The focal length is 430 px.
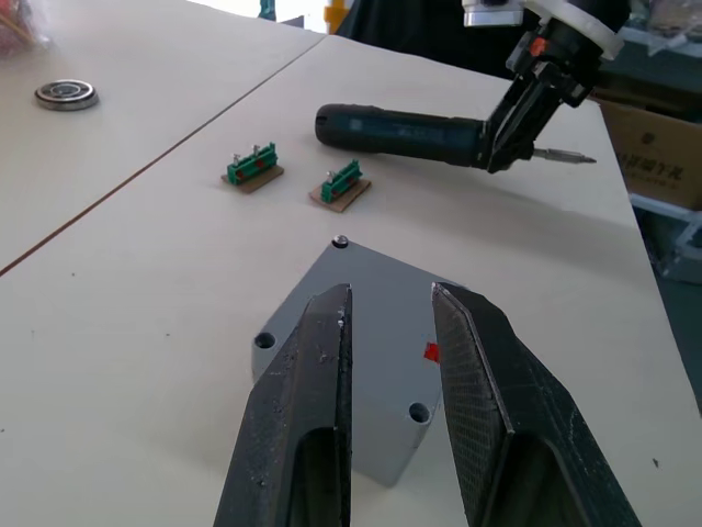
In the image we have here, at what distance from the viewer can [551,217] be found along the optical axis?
366 millimetres

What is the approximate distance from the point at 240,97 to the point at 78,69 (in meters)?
0.165

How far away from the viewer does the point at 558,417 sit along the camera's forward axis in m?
0.061

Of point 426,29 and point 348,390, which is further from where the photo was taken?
point 426,29

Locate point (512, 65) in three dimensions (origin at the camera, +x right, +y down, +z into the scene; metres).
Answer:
(0.121, -0.149, 0.326)

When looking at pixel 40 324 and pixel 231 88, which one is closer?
pixel 40 324

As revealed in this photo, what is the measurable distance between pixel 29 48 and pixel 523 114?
1.602ft

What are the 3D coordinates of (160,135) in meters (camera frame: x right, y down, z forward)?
(-0.165, -0.108, 0.368)

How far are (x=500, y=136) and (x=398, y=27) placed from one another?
55.1 cm

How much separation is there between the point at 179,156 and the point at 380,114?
0.170 metres

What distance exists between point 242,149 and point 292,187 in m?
0.064

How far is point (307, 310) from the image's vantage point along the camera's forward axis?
82 mm

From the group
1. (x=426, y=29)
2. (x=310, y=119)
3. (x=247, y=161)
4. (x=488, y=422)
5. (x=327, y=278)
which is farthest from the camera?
(x=426, y=29)

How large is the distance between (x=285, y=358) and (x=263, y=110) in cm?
40.0

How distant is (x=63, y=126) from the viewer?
1.167ft

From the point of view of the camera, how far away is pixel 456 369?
0.257ft

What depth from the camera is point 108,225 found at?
0.282 meters

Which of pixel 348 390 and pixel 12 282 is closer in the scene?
pixel 348 390

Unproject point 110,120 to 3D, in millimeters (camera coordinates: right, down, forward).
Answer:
(-213, -123, 374)

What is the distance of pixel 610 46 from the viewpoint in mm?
296

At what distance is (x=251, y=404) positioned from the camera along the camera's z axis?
2.61 inches

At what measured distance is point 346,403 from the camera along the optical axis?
6.4cm

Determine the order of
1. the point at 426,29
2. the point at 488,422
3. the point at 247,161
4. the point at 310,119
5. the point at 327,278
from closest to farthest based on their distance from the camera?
the point at 488,422, the point at 327,278, the point at 247,161, the point at 310,119, the point at 426,29
